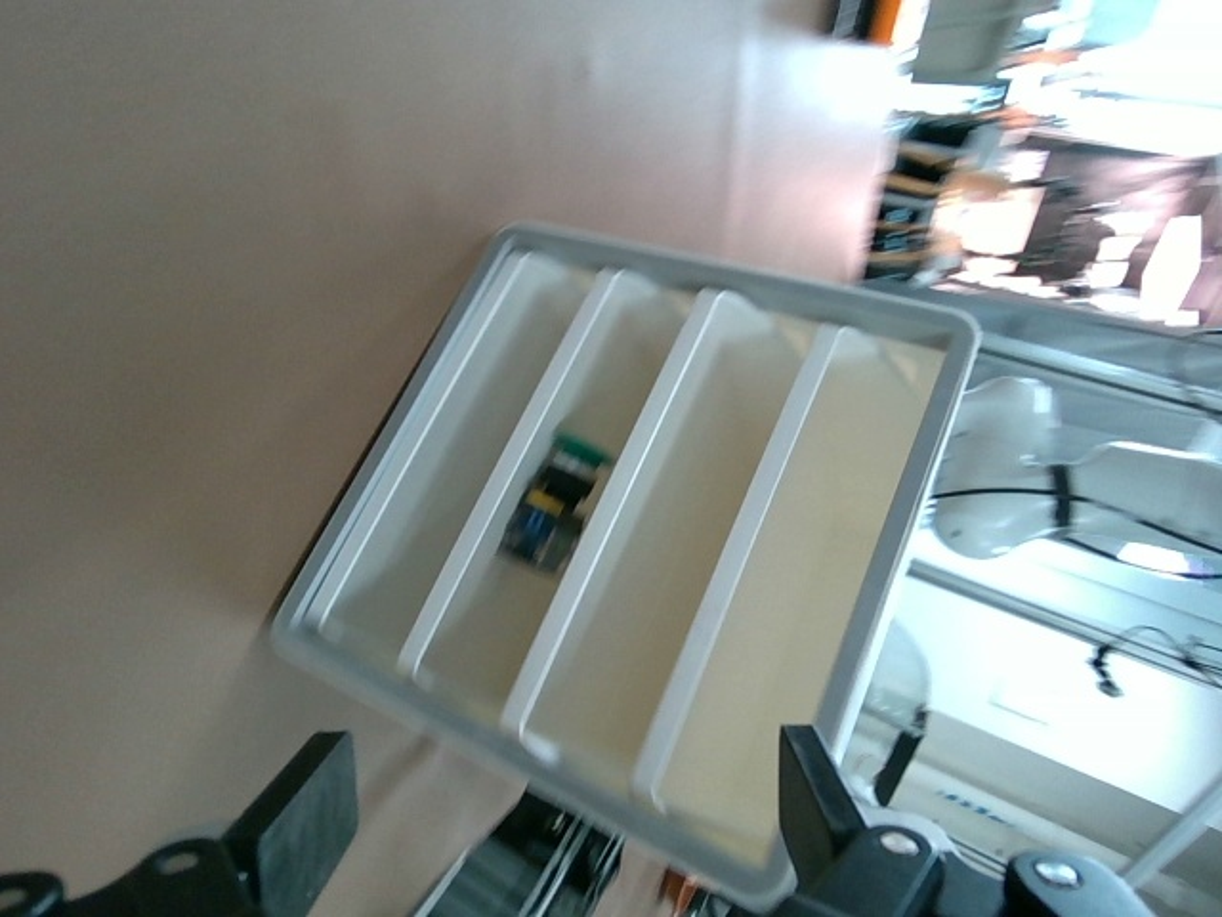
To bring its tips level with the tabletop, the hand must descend 241 mm.
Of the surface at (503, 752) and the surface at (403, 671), the surface at (403, 671) is lower.
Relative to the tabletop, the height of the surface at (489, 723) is 140 mm.
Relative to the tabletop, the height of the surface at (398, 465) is 24 mm.
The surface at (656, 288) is 116 mm above the tabletop.
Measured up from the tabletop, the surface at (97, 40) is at 0 mm.
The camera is 294 mm above the tabletop.
